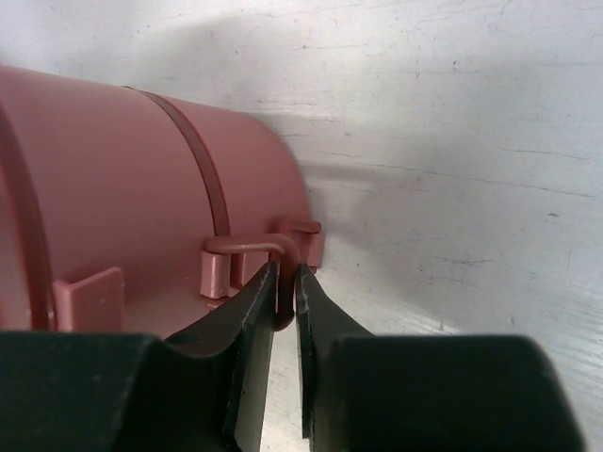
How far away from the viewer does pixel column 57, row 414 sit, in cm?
The depth is 3.0 centimetres.
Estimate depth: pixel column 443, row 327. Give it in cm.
Around 17.3 centimetres.
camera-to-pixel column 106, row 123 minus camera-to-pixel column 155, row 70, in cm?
Looks like -14.4 centimetres.
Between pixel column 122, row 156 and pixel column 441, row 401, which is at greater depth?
It's pixel column 122, row 156.
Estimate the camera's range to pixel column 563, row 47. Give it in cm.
Estimated at 13.7 centimetres.
